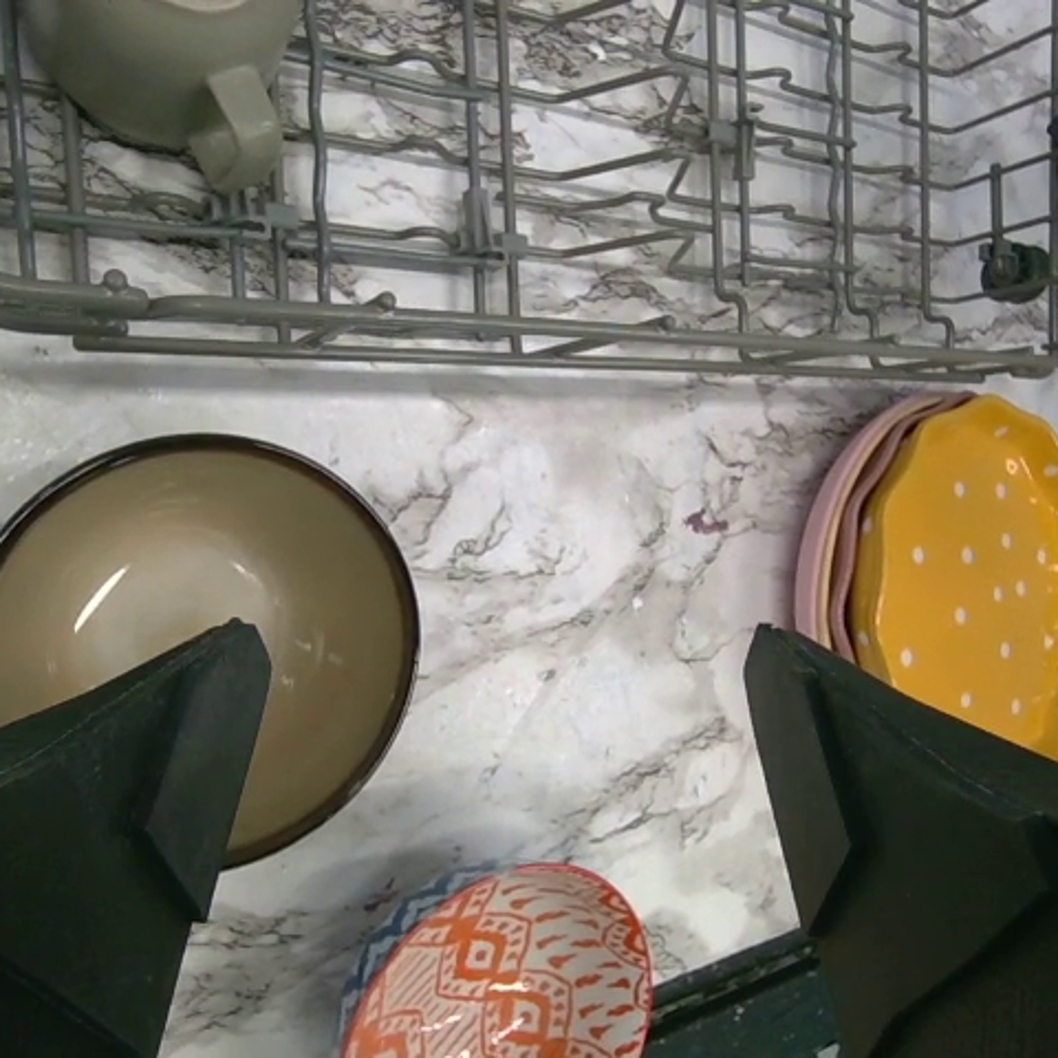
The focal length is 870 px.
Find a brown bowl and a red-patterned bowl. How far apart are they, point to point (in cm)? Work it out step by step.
Brown bowl: pixel (166, 538), depth ≈ 25.7 cm
Red-patterned bowl: pixel (527, 968), depth ≈ 33.0 cm
Gap across the image ≈ 19.7 cm
Depth gap = 33.0 - 25.7 = 7.3 cm
Distance = √(gap across the image² + depth gap²) = √(19.7² + 7.3²) = 21.0 cm
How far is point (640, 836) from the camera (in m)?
0.376
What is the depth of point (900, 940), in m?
0.091
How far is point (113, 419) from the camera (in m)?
0.255
